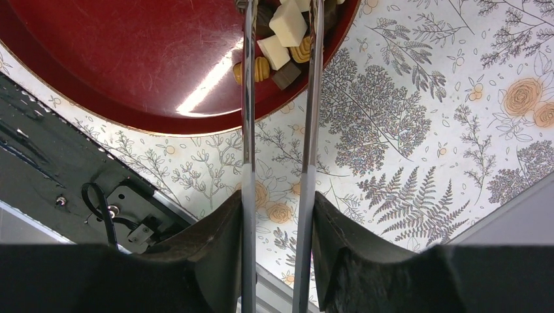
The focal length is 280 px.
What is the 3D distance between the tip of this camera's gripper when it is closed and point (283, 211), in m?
0.181

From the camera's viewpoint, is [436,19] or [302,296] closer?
[302,296]

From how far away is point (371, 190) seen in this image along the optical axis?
0.323 metres

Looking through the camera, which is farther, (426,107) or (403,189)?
(403,189)

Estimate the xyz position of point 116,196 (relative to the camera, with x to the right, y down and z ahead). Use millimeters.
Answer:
(-172, 39, 296)

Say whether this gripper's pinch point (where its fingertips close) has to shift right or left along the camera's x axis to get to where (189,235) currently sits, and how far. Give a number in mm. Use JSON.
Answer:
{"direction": "left", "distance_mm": 26}

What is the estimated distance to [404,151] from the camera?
306mm

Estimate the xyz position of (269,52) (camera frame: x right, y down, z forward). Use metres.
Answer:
(-0.008, -0.087, 0.229)

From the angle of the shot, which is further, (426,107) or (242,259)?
(426,107)

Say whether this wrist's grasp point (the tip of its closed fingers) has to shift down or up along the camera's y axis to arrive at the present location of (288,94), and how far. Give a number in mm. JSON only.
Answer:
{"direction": "up", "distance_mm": 76}

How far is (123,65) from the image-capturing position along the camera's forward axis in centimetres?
24.9

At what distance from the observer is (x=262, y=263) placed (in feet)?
1.160

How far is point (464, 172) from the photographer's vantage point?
32.2 cm

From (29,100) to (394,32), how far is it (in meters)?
0.340

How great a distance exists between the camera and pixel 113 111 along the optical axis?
0.820ft

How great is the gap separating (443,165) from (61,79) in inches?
15.19

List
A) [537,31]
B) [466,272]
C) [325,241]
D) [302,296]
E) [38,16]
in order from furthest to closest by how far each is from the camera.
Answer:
[537,31] → [38,16] → [302,296] → [325,241] → [466,272]

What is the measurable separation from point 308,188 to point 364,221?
0.794 ft

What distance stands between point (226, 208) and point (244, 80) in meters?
0.060

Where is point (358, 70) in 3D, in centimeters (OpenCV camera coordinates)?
(7.5, -8.5, 26.8)

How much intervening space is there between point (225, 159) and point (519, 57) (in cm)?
30.9

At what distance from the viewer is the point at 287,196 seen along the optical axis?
1.043 ft

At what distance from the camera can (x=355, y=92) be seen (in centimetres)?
27.6

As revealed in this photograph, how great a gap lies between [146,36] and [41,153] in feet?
0.533

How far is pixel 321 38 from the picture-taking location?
135 mm

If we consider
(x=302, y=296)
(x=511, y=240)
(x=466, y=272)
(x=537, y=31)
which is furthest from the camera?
(x=511, y=240)

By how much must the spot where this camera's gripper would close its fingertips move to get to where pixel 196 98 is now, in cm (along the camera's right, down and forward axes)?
(-7.7, -7.6, 11.6)
